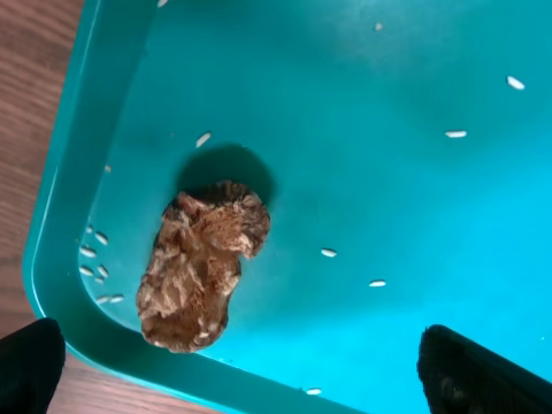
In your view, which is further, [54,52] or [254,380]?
[254,380]

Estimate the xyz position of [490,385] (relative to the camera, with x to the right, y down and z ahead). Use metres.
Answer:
(0.040, 0.034, 0.073)

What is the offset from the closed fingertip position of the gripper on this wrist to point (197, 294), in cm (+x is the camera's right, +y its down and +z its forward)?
(-1.9, -0.2, 3.9)

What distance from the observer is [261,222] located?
130 mm

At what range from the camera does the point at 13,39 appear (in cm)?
11.7

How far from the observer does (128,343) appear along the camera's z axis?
163mm

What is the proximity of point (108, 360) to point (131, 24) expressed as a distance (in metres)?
0.13

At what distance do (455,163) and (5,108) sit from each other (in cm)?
16.5

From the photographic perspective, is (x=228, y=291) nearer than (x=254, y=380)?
Yes

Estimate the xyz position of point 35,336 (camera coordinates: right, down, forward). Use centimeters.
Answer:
(-5.4, 2.9, 7.9)

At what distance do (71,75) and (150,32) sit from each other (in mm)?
29

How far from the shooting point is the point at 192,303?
13.4cm

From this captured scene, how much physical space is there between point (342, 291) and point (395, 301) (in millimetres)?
24

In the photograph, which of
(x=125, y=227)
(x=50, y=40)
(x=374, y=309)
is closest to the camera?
(x=50, y=40)

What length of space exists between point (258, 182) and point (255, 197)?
12mm

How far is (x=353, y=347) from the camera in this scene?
0.579ft

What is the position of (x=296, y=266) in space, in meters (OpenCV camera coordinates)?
(0.008, 0.025, 0.156)

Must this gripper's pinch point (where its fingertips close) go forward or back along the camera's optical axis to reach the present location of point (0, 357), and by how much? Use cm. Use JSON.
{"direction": "back", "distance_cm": 2.7}

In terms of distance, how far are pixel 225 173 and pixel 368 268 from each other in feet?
0.23

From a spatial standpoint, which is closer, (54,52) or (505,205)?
(54,52)

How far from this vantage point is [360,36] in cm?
12.2

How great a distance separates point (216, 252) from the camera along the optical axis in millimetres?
141

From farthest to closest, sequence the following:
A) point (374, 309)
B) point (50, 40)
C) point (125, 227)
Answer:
point (374, 309), point (125, 227), point (50, 40)

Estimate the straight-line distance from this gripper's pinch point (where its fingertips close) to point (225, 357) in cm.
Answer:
9.1

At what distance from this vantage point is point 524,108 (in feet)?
0.44

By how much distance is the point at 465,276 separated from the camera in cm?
16.2

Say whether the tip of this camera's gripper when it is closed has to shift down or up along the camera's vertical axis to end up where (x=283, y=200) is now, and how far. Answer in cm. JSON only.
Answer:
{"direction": "up", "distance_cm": 3.6}
